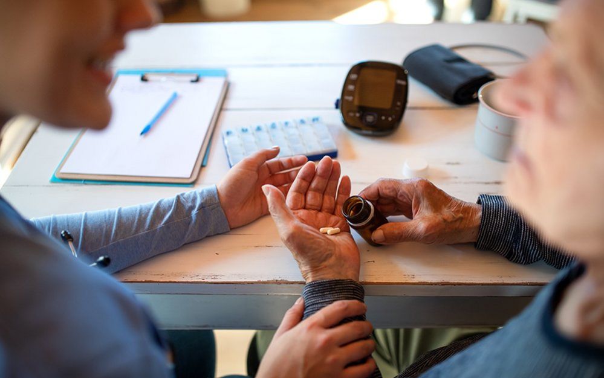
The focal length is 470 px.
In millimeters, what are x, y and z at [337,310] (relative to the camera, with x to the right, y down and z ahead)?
(51, 175, 682)

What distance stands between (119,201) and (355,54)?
2.38 feet

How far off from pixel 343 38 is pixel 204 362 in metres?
0.92

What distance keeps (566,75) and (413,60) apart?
826 mm

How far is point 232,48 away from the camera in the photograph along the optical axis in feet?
4.27

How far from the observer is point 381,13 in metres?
3.03

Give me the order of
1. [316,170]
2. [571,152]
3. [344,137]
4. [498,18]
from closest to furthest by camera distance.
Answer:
[571,152], [316,170], [344,137], [498,18]

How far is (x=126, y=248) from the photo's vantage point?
76 centimetres

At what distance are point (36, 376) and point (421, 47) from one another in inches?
44.6

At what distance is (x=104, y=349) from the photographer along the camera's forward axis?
0.47 metres

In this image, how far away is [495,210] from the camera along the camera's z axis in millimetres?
771

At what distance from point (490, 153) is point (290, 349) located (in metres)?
0.56

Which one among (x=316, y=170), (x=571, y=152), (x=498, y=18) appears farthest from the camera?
(x=498, y=18)

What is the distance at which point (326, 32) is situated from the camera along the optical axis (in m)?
1.36

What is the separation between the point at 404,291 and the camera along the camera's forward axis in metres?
0.74

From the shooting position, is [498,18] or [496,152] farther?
[498,18]

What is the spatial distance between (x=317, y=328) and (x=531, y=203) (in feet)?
1.23

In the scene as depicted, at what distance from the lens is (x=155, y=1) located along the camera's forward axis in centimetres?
65

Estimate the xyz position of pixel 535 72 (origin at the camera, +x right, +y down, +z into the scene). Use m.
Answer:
(0.19, -0.10, 0.39)

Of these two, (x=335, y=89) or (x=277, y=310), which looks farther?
(x=335, y=89)

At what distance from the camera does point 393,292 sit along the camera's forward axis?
2.44 ft

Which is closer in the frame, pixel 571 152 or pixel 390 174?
pixel 571 152

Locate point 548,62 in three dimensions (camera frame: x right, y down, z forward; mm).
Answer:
(199, -102, 383)
